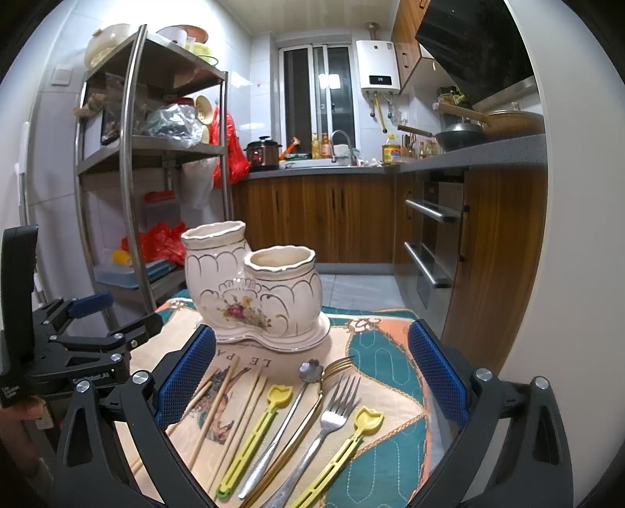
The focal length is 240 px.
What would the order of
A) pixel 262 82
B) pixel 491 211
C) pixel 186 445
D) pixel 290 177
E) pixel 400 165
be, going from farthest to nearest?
pixel 262 82, pixel 290 177, pixel 400 165, pixel 491 211, pixel 186 445

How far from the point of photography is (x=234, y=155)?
1.439m

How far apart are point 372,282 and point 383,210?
0.505m

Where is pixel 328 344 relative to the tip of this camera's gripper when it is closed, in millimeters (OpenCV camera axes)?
(19, 74, 168)

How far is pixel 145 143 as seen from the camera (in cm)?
48.4

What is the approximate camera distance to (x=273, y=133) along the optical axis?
1.983 m

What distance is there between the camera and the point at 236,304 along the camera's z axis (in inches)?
10.30

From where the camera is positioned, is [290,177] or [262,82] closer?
[290,177]

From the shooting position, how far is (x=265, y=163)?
5.715 ft

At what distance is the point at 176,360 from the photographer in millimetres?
78

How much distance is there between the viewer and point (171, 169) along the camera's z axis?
1007 millimetres

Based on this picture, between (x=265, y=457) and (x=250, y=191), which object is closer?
(x=265, y=457)

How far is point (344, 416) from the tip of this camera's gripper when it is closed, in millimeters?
127

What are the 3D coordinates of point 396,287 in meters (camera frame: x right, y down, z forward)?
(0.555, 0.197, 1.536)

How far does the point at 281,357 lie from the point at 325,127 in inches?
89.97

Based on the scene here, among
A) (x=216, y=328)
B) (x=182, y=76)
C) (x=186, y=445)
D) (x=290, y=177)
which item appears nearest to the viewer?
(x=186, y=445)

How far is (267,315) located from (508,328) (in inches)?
16.19

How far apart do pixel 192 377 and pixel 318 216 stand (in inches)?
64.55

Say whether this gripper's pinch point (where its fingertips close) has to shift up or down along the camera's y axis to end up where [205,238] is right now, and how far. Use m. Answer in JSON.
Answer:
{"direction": "up", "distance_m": 0.058}

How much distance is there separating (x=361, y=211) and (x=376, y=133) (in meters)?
0.872

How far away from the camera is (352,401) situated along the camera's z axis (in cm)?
20.3

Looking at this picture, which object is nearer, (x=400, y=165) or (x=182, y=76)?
(x=182, y=76)

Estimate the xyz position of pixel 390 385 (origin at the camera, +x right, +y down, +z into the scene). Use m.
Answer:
(0.080, 0.133, 0.218)

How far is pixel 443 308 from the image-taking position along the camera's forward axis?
2.242 feet

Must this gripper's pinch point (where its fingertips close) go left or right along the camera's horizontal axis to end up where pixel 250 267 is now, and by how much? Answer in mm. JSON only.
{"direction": "left", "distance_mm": 67}

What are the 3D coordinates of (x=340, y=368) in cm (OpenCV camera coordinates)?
(3.0, 12.5, 25.2)

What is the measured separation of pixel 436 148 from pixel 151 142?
1.826 m
